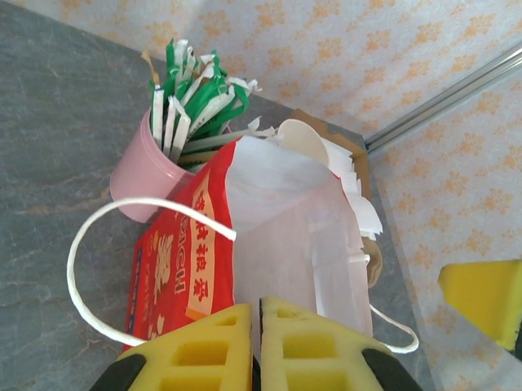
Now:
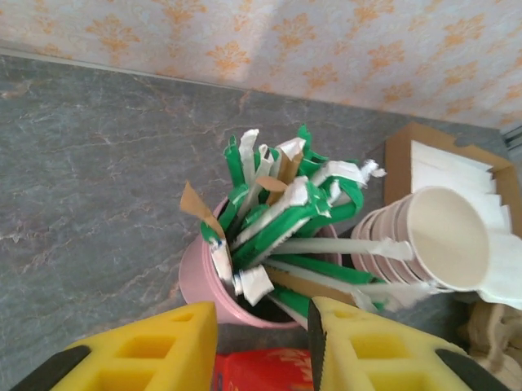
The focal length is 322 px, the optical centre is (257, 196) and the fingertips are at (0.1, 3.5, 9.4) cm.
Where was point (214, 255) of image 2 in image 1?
[155, 102]
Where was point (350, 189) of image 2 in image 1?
[241, 96]
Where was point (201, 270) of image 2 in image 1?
[138, 154]
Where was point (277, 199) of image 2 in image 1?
[196, 79]
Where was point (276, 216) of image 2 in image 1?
[195, 90]
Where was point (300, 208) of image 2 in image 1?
[210, 84]
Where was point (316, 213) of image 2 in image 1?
[218, 94]
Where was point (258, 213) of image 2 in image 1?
[185, 85]
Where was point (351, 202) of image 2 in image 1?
[242, 105]
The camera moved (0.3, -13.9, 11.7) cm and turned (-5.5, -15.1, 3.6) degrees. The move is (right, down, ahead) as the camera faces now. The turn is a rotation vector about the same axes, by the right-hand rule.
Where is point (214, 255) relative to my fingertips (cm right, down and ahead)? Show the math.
Match in image 1: (155, 102)
Lens distortion: small
With the camera's turn undone = (155, 102) rotated by (5.5, 15.1, -3.6) degrees = (235, 77)
Shift in y = 77 - 255 = -178 px
Pixels from centre = 77 - 196 = -119 px
Depth = (focal length · move down - pixels from centre · move ahead) / shift = (322 · (-13.9) - (-119) · 11.7) / (-178) = (-4475.8 - (-1392.3)) / (-178) = -3083.5 / (-178) = 17.3 cm
Right of the camera = (x - centre x) · depth / focal length = (214 - 257) · 17.3 / 322 = -2.3 cm
Down from the camera = (y - centre y) · depth / focal length = (255 - 196) · 17.3 / 322 = 3.2 cm
Offset = (right, down, depth) - fingertips = (-2.3, 3.2, 17.3) - (0.1, 3.5, 9.4) = (-2.4, -0.3, 7.9) cm
Is that point where the fingertips would close? no
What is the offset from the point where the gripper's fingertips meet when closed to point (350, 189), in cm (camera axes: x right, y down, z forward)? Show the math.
Match in image 1: (241, 96)
Lens distortion: small
With the camera's turn undone = (241, 96) rotated by (5.5, 15.1, -3.6) degrees = (320, 57)
Shift in y = 57 - 189 = -132 px
Pixels from centre = 57 - 196 = -139 px
Depth = (focal length · move down - pixels from centre · move ahead) / shift = (322 · (-13.9) - (-139) · 11.7) / (-132) = (-4475.8 - (-1626.3)) / (-132) = -2849.5 / (-132) = 21.6 cm
Right of the camera = (x - centre x) · depth / focal length = (350 - 257) · 21.6 / 322 = 6.2 cm
Down from the camera = (y - centre y) · depth / focal length = (189 - 196) · 21.6 / 322 = -0.5 cm
Offset = (right, down, depth) - fingertips = (6.2, -0.5, 21.6) - (0.1, 3.5, 9.4) = (6.1, -4.0, 12.2) cm
Is that point where the fingertips would close? no
